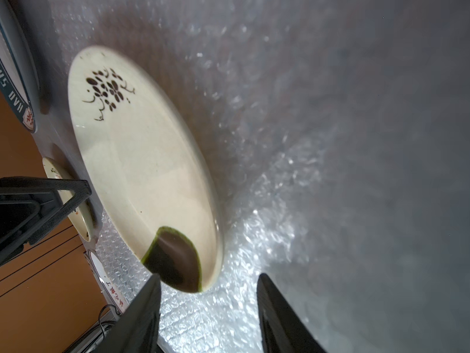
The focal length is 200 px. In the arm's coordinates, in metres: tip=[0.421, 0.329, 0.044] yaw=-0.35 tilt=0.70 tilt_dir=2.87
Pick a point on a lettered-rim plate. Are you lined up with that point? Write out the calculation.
Lettered-rim plate: at (3, 61)
Spot straight below the gripper: (243, 246)
Gap right in the picture ~ -0.415 m
Gap up in the picture ~ 0.082 m
Picture right, in the arm's axes = (cos(yaw), sin(yaw)) = (cos(-0.35), sin(-0.35)) = (0.939, -0.343)
Picture up, in the arm's axes = (-sin(yaw), cos(yaw)) = (0.343, 0.939)
Move = gap right * picture right + gap up * picture up = -0.415 * (0.939, -0.343) + 0.082 * (0.343, 0.939) = (-0.362, 0.219) m
Goal = tip + move = (0.421, 0.329) + (-0.362, 0.219) = (0.059, 0.548) m
Distance to move = sqrt((-0.362)**2 + 0.219**2) = 0.423 m
Lined up (within 0.02 m)? 0.423 >= 0.02, so no
